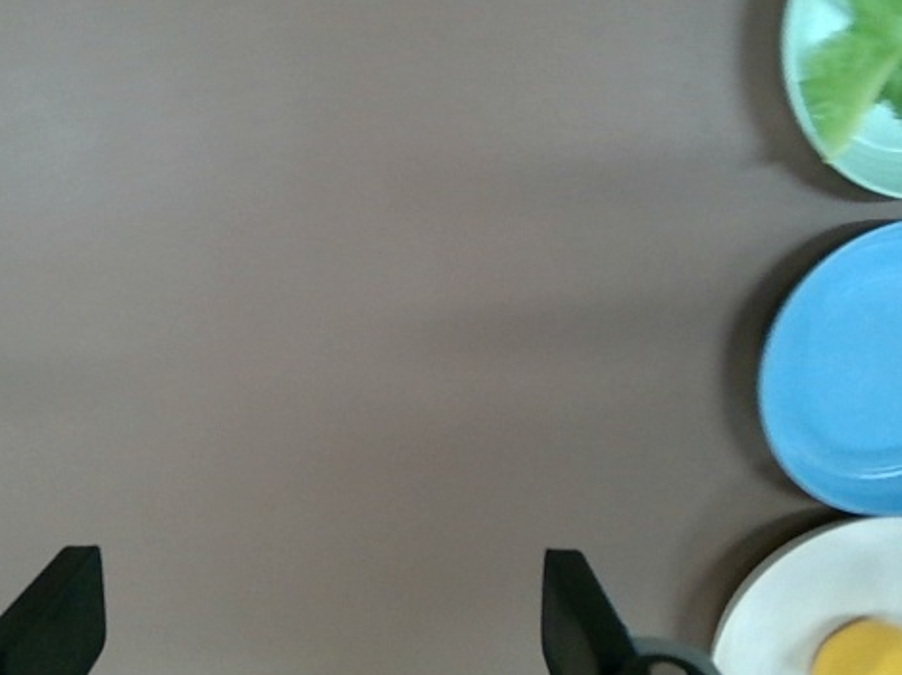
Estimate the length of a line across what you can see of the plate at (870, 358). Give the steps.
True span ≈ 18.8 cm
Edges: (868, 233), (868, 514)
Span in pixels = 514 − 233 = 281 px
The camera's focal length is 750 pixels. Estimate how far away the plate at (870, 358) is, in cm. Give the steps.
Depth = focal length × true span / span in pixels = 750 × 18.8 / 281 = 50.2 cm
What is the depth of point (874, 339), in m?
0.475
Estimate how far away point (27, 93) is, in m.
0.439
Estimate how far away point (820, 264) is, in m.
0.451
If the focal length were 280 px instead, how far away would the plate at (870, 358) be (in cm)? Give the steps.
Depth = focal length × true span / span in pixels = 280 × 18.8 / 281 = 18.7 cm
